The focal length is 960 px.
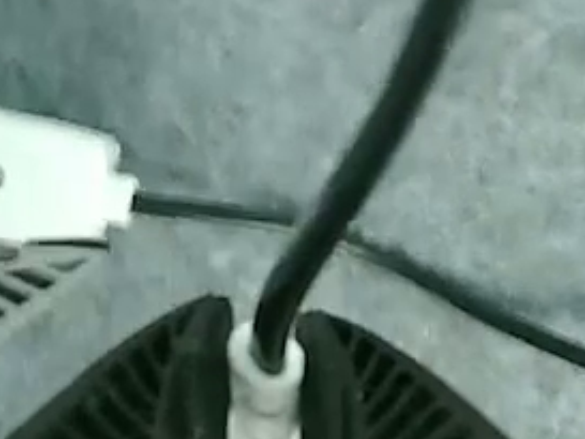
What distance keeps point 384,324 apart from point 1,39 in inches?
4.69

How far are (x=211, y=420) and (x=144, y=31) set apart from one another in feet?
0.471

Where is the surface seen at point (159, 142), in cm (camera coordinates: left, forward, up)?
(3.3, 24.2, 1.9)

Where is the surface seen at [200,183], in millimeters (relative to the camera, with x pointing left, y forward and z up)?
(23, 242, 9)

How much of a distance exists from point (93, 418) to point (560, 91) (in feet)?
0.526

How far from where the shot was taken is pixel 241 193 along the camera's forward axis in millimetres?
241

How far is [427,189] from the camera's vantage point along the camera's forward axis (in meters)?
0.236

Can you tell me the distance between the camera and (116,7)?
239 mm

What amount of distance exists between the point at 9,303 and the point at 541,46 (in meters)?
0.134

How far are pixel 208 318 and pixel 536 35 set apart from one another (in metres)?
0.137

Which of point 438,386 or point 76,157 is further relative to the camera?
point 76,157

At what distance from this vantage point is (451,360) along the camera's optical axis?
24.1 centimetres

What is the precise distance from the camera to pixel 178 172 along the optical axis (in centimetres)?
24.2

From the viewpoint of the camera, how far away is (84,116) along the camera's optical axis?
243 millimetres

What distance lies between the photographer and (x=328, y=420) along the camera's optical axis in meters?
0.113

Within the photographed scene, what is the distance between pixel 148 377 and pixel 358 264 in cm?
13.0

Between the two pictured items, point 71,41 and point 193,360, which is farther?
point 71,41

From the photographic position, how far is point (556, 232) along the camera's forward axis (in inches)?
9.22

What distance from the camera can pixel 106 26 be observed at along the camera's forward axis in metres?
0.240

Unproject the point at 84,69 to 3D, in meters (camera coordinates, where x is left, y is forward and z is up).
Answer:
(0.052, 0.242, 0.038)
